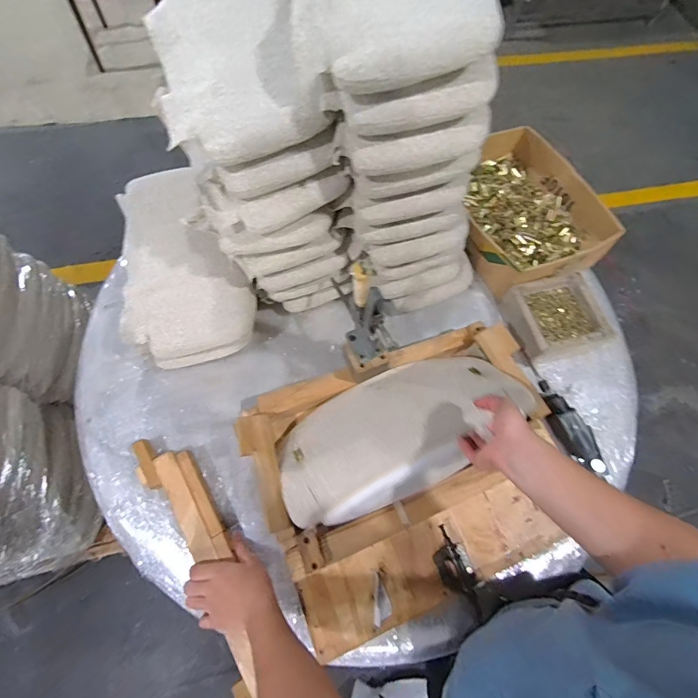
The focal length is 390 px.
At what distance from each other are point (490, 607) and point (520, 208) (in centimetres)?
86.2

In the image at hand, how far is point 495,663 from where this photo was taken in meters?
0.349

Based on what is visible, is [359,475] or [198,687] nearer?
[359,475]

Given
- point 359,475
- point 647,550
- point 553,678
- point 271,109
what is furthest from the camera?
point 359,475

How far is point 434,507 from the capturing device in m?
0.670

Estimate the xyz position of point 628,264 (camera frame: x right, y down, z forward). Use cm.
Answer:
(141.6, -42.7, 197.1)

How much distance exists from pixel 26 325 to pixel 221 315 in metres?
0.839

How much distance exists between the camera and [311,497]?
582 millimetres

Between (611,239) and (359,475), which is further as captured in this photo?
(611,239)

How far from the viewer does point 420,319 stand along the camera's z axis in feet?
2.884

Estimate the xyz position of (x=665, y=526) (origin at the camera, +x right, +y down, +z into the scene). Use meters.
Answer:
(0.303, 0.169, 0.372)

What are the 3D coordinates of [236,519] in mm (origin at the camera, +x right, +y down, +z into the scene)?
(-201, 304, 695)

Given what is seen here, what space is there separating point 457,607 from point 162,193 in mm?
983

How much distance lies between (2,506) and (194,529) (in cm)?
72.8

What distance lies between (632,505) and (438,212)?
482 millimetres

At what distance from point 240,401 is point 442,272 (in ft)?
1.589

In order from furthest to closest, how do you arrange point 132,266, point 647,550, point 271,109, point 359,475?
1. point 132,266
2. point 359,475
3. point 271,109
4. point 647,550

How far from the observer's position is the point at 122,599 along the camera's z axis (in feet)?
4.121

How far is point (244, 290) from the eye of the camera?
2.471 feet

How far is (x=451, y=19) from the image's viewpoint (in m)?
0.420

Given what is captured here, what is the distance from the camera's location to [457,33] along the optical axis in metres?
0.415

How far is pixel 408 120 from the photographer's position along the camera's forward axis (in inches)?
18.43

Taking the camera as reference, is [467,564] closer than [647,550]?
No
